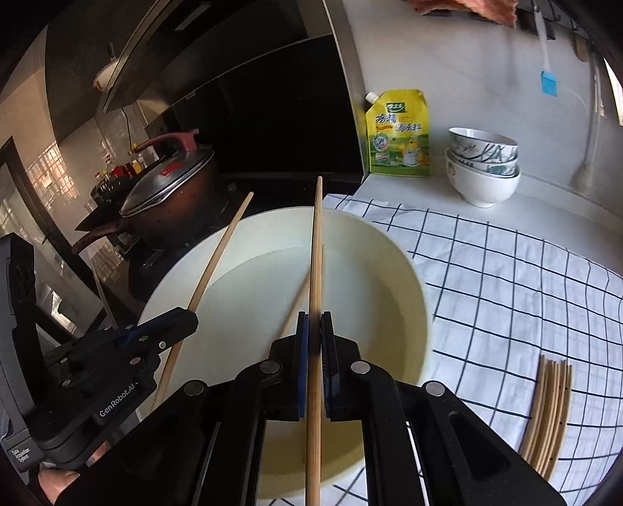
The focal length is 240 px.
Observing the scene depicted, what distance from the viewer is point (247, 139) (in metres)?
0.52

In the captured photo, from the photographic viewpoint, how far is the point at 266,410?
0.07m

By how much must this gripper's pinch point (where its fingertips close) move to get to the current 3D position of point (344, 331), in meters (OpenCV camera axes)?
(0.028, 0.025, 0.090)

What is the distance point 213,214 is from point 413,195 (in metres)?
0.34

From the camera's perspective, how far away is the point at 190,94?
472 millimetres

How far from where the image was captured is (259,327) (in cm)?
24.4

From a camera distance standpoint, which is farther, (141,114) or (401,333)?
(141,114)

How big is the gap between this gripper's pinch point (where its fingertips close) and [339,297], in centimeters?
12.0

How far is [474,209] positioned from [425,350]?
306 mm

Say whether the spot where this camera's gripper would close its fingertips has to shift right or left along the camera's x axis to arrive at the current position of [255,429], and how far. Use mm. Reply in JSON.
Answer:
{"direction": "left", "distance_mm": 16}

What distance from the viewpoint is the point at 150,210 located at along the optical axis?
275mm

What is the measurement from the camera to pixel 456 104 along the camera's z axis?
29.6 centimetres

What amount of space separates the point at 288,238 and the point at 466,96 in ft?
1.31

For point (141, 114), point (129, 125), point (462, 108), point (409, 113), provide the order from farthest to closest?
point (129, 125) > point (141, 114) > point (409, 113) > point (462, 108)

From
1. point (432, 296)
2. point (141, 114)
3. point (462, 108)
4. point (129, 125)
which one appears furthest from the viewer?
point (129, 125)

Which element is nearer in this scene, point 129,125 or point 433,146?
point 433,146

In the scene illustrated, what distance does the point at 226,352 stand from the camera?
9.09 inches

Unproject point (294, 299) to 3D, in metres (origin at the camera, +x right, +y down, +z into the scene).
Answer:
(-0.019, 0.037, 0.257)

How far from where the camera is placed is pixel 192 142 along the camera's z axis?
33.3cm

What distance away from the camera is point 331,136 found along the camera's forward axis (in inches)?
16.12

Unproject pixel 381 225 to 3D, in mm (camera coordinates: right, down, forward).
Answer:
(99, -57, 334)

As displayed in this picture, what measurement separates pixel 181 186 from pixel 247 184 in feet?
1.03

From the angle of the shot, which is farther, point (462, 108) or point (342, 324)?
point (462, 108)

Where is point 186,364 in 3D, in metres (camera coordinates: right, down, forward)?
(-0.144, 0.113, 0.229)

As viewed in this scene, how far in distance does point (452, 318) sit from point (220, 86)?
63.7cm

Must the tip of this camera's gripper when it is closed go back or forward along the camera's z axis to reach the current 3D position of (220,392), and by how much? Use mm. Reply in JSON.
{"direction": "back", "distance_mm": 60}

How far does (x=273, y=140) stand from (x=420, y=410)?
0.55 metres
